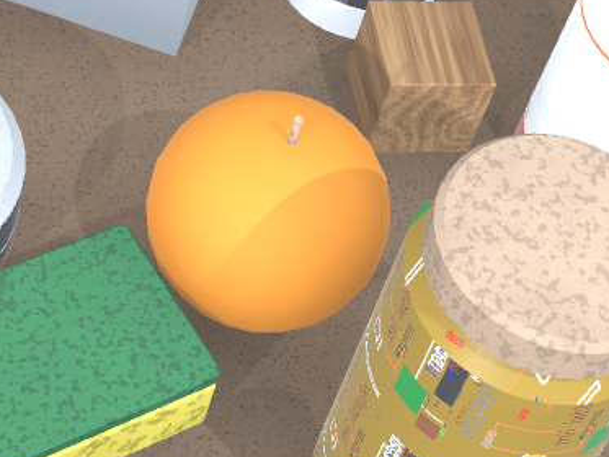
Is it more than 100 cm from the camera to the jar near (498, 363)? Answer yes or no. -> No
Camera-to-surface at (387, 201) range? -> 55.7 cm
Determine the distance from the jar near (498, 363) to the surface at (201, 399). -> 11.9 cm
